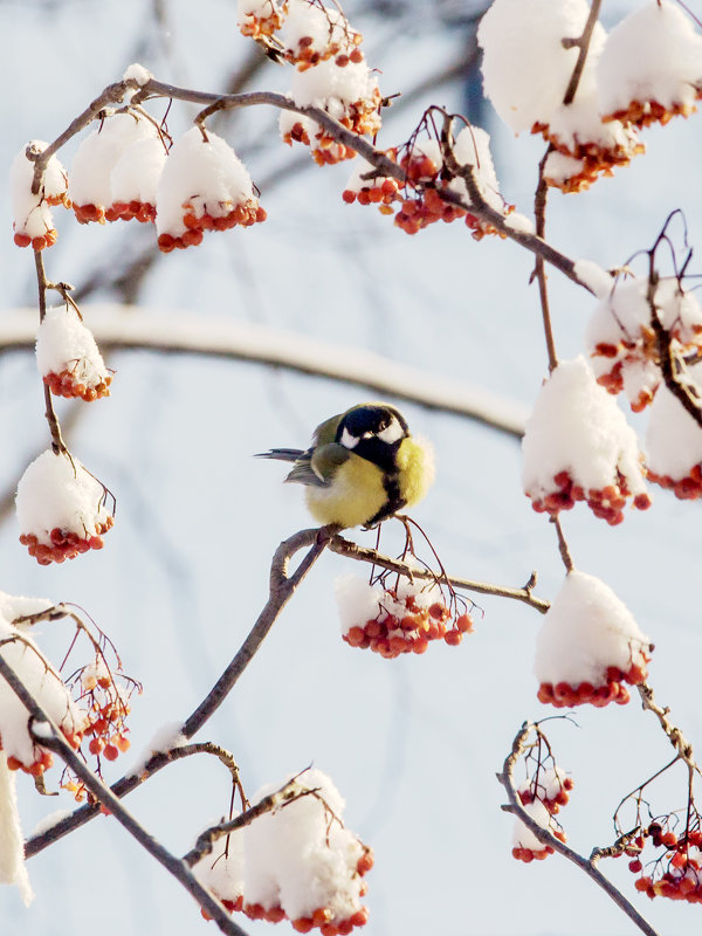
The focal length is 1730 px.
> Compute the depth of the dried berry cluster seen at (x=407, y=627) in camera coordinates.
Somewhere near 80.5 cm.
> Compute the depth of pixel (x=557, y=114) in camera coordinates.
Somewhere near 58.7 cm.
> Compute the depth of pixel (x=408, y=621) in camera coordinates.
Somewhere near 80.3 cm.
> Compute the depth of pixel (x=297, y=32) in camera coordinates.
Somewhere near 65.6 cm.
